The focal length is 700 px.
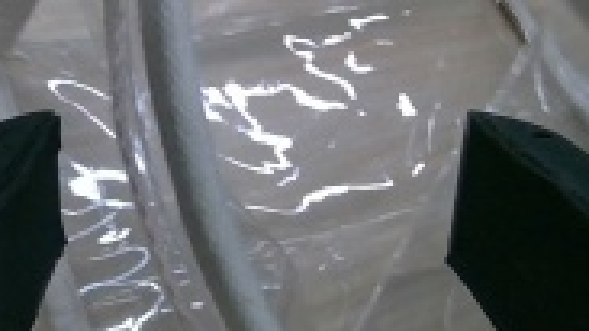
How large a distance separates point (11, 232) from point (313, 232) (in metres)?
0.19

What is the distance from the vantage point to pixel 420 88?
1.008 ft

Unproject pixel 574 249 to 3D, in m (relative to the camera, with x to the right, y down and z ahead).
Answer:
(0.030, 0.009, 0.082)

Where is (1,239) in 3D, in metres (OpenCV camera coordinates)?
(-0.032, 0.008, 0.073)

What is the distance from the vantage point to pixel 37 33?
0.25 m

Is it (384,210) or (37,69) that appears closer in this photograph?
(37,69)

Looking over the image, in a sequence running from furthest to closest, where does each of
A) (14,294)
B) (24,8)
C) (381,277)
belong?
(381,277) > (24,8) > (14,294)

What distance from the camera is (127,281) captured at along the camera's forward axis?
227 mm

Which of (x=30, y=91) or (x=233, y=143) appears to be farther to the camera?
(x=233, y=143)

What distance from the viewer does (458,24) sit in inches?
13.11

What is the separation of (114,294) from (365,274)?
0.09 metres

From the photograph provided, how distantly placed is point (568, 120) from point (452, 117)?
62 millimetres

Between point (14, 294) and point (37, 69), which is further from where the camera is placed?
point (37, 69)

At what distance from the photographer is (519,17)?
13.72 inches

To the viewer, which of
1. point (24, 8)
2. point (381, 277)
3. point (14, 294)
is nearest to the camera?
point (14, 294)

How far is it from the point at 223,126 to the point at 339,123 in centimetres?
4.9

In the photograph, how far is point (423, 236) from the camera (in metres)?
0.28

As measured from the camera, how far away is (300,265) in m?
0.25

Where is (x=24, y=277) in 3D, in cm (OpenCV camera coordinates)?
(-3.2, 1.4, 8.1)

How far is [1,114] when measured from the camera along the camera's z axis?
0.765 ft

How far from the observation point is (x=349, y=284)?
0.25 metres

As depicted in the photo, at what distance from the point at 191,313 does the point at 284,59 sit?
112 mm

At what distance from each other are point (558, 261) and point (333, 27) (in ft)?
0.76
